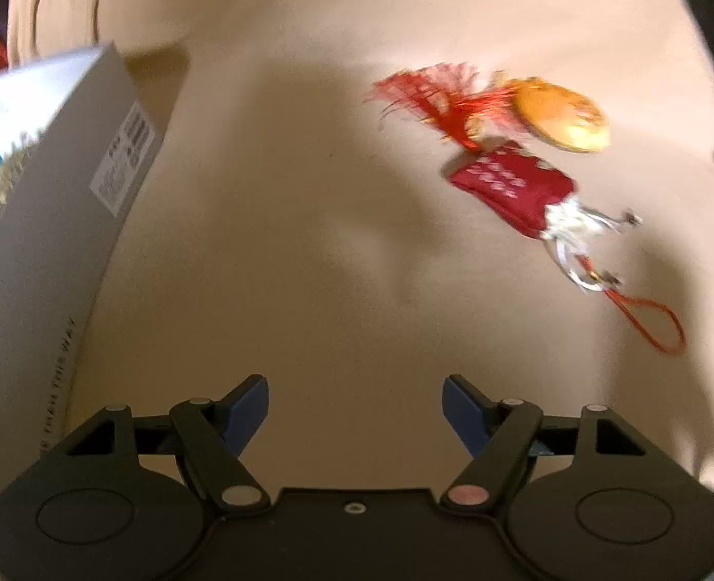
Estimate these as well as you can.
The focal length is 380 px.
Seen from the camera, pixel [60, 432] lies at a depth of 21cm.
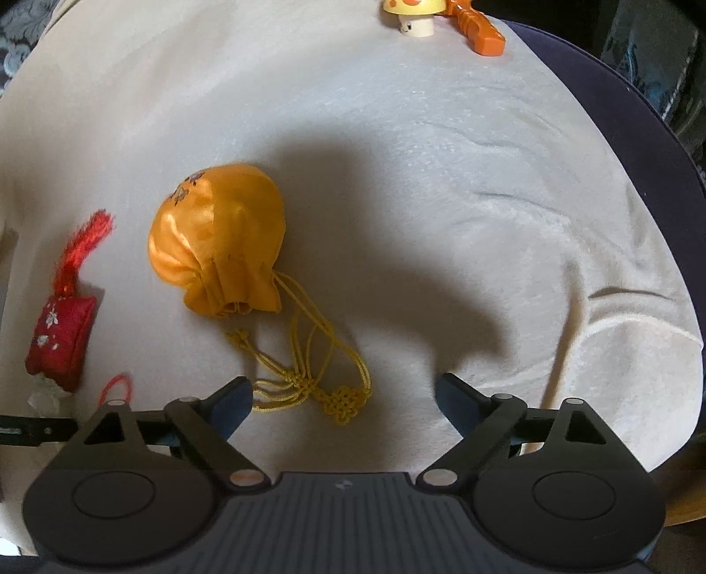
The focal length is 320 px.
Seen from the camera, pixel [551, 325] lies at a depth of 15cm.
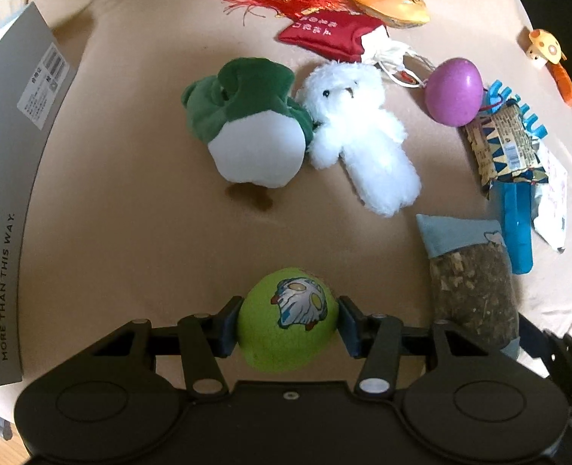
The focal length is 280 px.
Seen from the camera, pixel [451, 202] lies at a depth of 16cm.
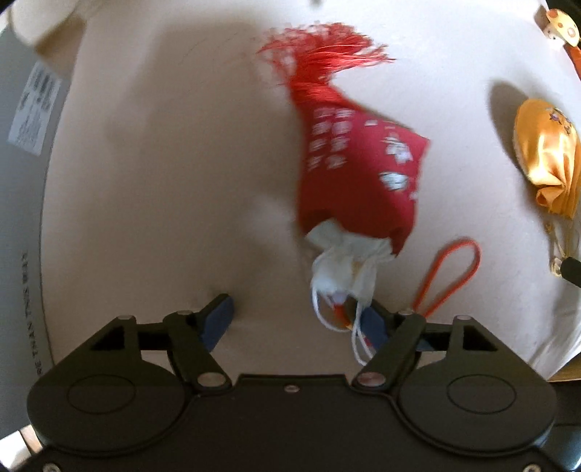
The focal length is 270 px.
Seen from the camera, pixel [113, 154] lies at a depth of 14cm.
